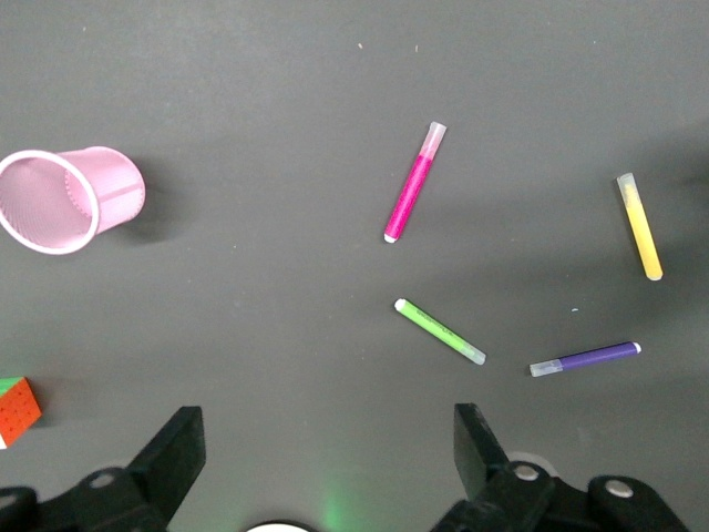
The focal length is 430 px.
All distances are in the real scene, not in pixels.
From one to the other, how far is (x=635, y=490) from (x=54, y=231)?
0.49 metres

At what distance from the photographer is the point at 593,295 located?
19.90 inches

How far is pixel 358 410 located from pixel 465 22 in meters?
0.46

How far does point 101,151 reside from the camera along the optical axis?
434 millimetres

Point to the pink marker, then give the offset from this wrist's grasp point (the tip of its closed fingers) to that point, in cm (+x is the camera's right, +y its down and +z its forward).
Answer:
(414, 183), offset (7.0, -15.4, 28.7)

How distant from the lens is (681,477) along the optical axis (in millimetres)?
598

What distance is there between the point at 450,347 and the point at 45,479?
59.2 centimetres

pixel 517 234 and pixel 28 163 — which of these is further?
pixel 517 234

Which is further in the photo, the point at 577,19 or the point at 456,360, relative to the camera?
the point at 456,360

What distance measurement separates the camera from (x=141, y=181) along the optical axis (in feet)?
1.49

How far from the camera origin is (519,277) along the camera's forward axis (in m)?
0.50

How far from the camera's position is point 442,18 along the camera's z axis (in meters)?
0.41

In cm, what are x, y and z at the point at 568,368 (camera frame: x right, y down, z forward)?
(26.2, 12.1, 53.0)

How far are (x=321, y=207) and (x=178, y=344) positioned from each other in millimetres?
248

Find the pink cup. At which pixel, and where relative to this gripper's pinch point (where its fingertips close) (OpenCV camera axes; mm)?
(70, 198), offset (-298, -139, 292)

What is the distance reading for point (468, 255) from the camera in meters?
0.49

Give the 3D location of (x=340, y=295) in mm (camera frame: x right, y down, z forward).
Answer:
(-20, 29, 505)

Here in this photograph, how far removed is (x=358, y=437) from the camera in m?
0.57

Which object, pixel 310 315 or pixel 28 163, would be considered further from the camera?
pixel 310 315
